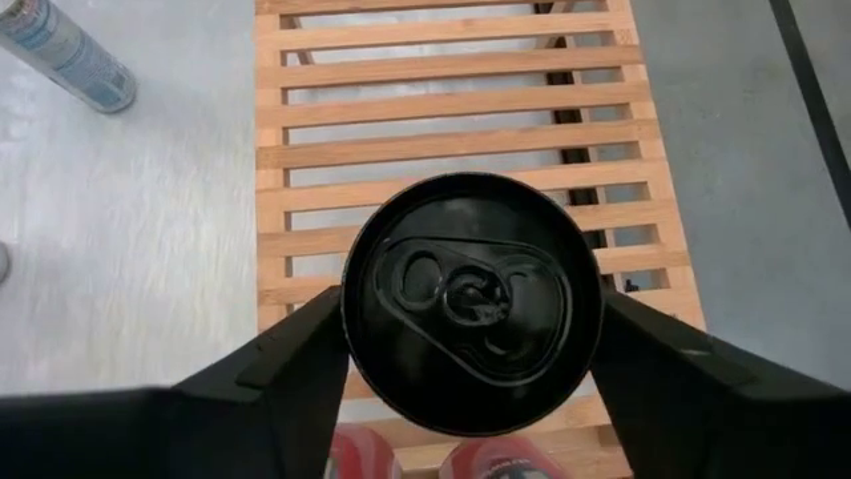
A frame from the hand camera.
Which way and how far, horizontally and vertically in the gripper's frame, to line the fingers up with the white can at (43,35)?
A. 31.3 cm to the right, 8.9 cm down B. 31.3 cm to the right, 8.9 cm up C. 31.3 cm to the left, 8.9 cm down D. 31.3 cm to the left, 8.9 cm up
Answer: D.
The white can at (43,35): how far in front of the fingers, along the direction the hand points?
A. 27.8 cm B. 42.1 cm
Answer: A.
